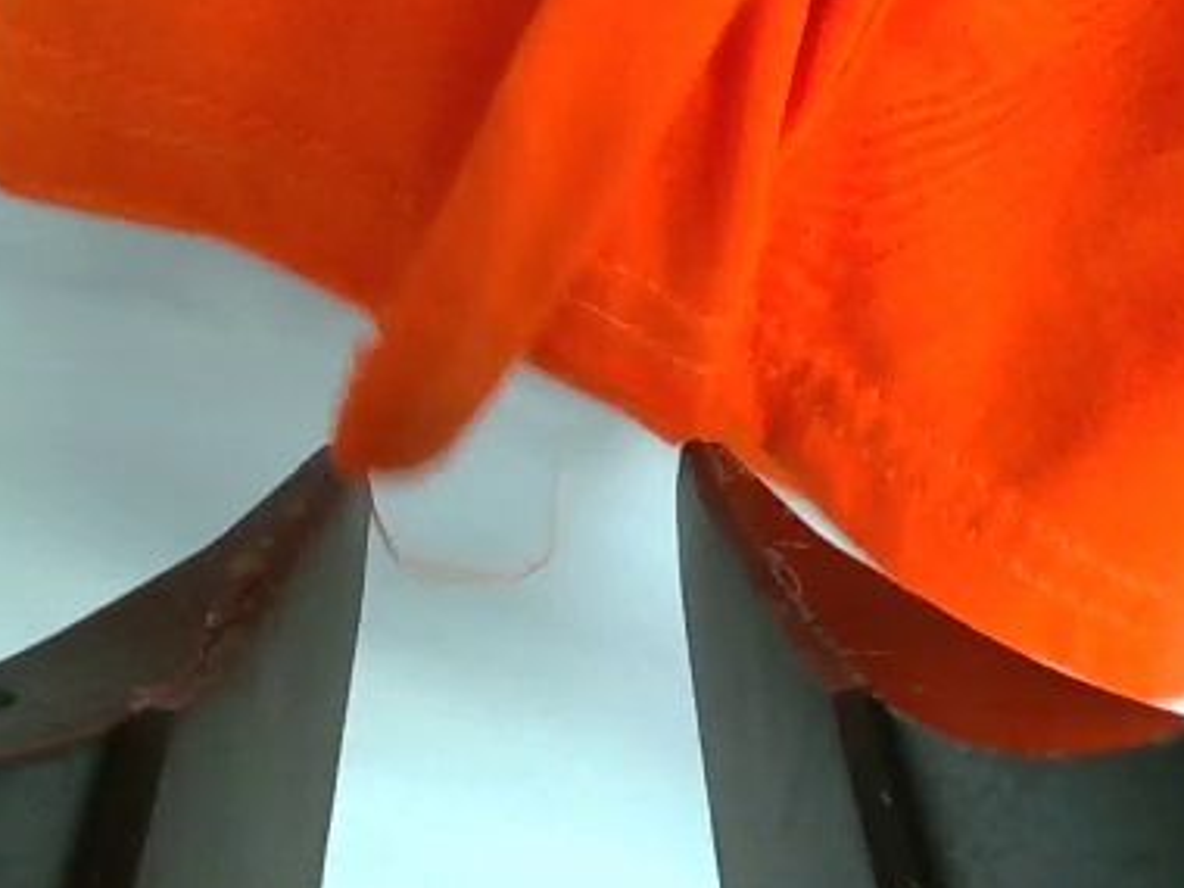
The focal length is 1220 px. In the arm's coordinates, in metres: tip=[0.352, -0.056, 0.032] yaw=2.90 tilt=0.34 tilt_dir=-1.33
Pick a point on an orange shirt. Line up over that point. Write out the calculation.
Orange shirt: pixel (914, 29)
Where the gripper would land: (544, 381)
Offset right in the image ≈ 0.041 m
Offset up in the image ≈ 0.050 m
Image right, in the arm's axes = (cos(yaw), sin(yaw)) = (cos(2.90), sin(2.90)) = (-0.971, 0.239)
Image up, in the arm's axes = (-sin(yaw), cos(yaw)) = (-0.239, -0.971)
Move = offset right × image right + offset up × image up = 0.041 × (-0.971, 0.239) + 0.050 × (-0.239, -0.971) = (-0.052, -0.039) m
Goal = tip + move = (0.352, -0.056) + (-0.052, -0.039) = (0.300, -0.095) m
Distance to move = √((-0.052)² + (-0.039)²) = 0.065 m
Lined up before the move (within 0.02 m)? 0.065 ≥ 0.02, so no
